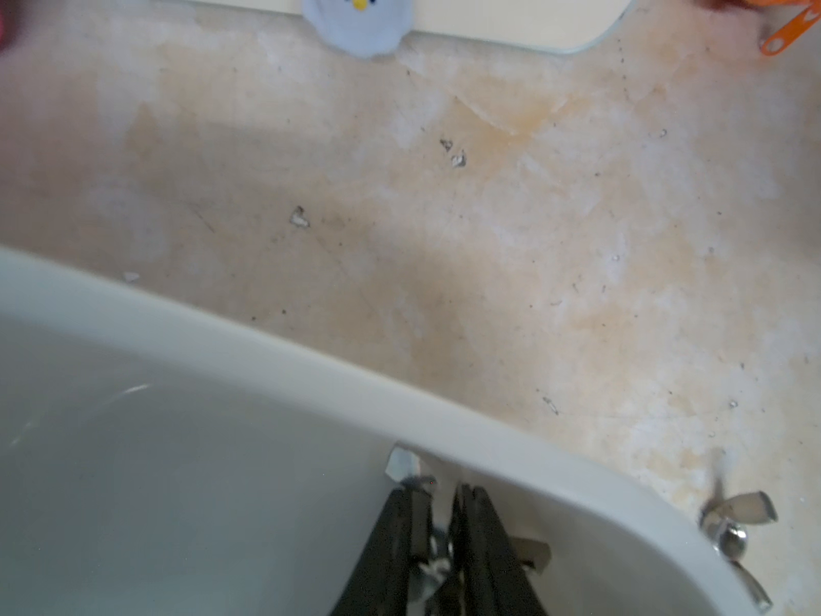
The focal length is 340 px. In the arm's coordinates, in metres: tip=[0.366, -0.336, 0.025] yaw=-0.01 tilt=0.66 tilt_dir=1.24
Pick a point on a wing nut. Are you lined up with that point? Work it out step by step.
Wing nut: pixel (434, 567)
Spot straight below the gripper: (446, 503)
Error right in the image ≈ -0.007 m
Error up in the image ≈ -0.006 m
Image right, in the arm's axes = (cos(yaw), sin(yaw)) = (cos(-0.01), sin(-0.01)) = (1.000, -0.010)
Image up, in the arm's axes = (-sin(yaw), cos(yaw)) = (0.010, 1.000)
Move = error right × image right + error up × image up = -0.007 × (1.000, -0.010) + (-0.006) × (0.010, 1.000) = (-0.007, -0.006) m
New position = tip + move = (0.366, -0.336) + (-0.007, -0.006) = (0.359, -0.342) m
Length of the move = √((-0.007)² + (-0.006)²) = 0.009 m
Lined up (within 0.02 m)? 0.009 < 0.02, so yes
